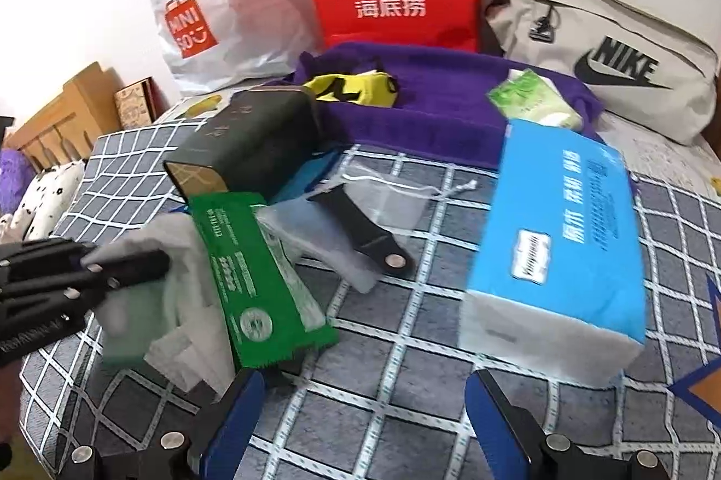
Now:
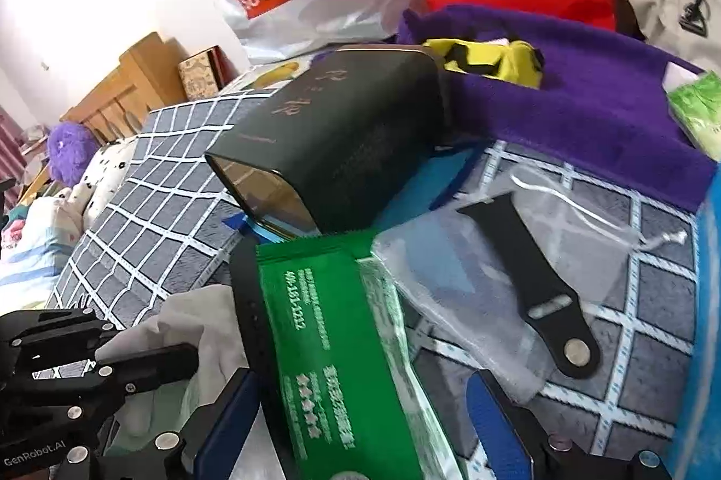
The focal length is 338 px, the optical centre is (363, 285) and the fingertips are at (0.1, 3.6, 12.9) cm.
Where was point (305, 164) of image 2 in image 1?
[226, 163]
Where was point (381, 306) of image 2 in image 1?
[265, 229]
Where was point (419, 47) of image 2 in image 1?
[301, 87]
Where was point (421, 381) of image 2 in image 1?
[296, 271]
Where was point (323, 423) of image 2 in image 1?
[237, 282]
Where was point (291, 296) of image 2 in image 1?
[211, 220]
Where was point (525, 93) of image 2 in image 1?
[370, 111]
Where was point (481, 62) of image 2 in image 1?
[351, 91]
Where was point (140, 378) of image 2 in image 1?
[120, 276]
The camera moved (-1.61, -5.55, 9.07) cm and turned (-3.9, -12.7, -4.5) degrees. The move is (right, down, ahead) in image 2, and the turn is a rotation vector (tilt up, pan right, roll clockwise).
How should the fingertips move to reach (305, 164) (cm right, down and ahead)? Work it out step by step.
In image 1: (226, 163)
Lens distortion: too large to triangulate
Depth ≈ 12.1 cm
Right of the camera ≈ -2.2 cm
Down from the camera ≈ -4.6 cm
From the fingertips = (right, down, depth) - fingertips = (-2.2, -4.6, 12.1) - (0.1, 3.6, 12.9) = (-2.3, -8.2, -0.8) cm
Between the fingers? no
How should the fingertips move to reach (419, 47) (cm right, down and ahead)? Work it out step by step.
In image 1: (301, 87)
Lens distortion: too large to triangulate
Depth ≈ 15.2 cm
Right of the camera ≈ 3.1 cm
Down from the camera ≈ -13.3 cm
From the fingertips = (right, down, depth) - fingertips = (3.1, -13.3, 15.2) - (0.1, 3.6, 12.9) = (3.0, -16.9, 2.3) cm
Between the fingers? no
